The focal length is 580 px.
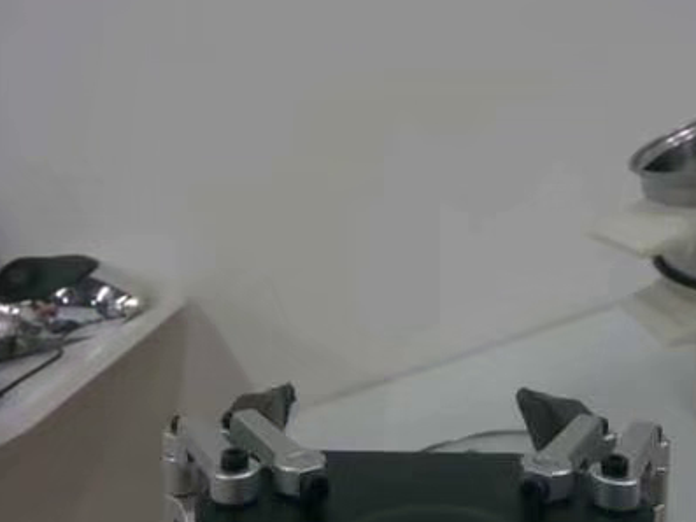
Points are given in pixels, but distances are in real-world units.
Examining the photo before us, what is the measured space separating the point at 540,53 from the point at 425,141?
16.5 cm

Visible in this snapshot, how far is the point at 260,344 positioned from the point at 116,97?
35.5 cm

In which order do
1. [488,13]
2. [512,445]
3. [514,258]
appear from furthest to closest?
1. [514,258]
2. [488,13]
3. [512,445]

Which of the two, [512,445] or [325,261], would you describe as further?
[325,261]

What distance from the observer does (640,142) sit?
656 millimetres

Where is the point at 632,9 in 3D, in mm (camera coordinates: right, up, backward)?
(320, 283, -623)

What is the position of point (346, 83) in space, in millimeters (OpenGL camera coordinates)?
(-1, 209, -679)

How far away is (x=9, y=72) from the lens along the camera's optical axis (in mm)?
721

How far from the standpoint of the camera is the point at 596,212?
0.680 m

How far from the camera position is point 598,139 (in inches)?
25.98

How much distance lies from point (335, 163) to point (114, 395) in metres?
0.446

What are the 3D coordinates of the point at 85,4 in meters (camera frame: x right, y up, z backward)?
(-0.308, 0.301, -0.692)

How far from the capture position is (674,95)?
0.638 meters

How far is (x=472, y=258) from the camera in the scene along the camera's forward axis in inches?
28.03

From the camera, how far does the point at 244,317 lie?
76.8 centimetres

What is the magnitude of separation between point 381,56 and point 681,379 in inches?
18.32

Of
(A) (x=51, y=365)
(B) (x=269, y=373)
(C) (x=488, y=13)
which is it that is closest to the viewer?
(A) (x=51, y=365)

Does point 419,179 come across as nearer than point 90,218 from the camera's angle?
Yes

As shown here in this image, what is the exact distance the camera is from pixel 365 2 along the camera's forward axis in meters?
0.655

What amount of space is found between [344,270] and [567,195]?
0.948 ft

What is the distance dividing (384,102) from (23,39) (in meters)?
0.440

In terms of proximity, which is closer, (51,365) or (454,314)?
(51,365)

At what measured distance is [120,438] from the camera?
83.6cm
